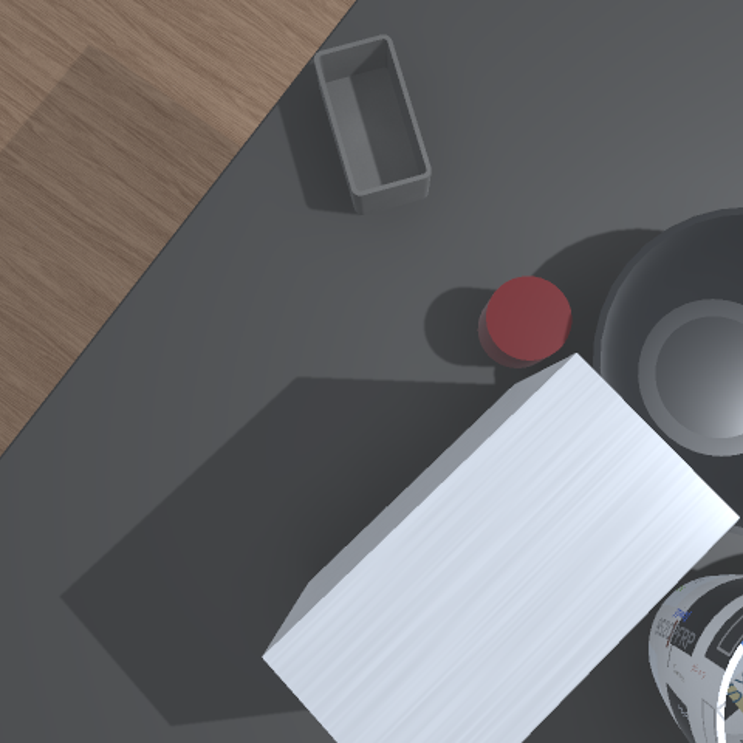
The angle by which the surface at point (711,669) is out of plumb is 1°.
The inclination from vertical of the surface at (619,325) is 38°.
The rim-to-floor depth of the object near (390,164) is 0.022 metres.
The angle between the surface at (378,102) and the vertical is 90°.
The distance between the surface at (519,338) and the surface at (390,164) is 0.105 metres.
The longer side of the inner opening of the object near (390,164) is 0.065 metres.
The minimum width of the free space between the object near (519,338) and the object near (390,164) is 0.058 metres.
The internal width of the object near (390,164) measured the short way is 0.032 metres.
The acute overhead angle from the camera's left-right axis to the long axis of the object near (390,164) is 74°.
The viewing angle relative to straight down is 7°.
